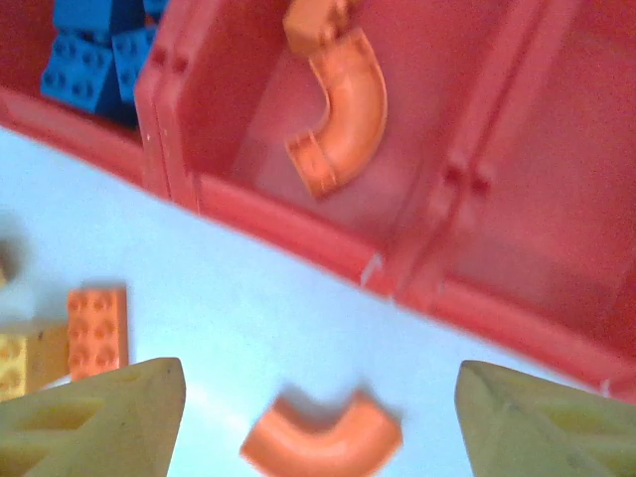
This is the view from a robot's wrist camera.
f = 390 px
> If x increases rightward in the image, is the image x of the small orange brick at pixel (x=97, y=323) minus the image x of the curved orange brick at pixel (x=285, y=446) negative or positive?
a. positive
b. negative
b. negative
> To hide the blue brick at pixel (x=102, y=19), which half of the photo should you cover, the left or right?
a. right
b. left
b. left
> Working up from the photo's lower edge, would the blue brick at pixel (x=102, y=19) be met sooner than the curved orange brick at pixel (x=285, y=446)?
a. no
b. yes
a. no
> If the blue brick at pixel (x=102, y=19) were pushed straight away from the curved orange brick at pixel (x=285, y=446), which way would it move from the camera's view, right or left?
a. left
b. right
a. left
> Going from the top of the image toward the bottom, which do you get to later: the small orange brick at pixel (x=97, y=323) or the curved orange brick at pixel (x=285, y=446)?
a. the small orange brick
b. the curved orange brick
b. the curved orange brick
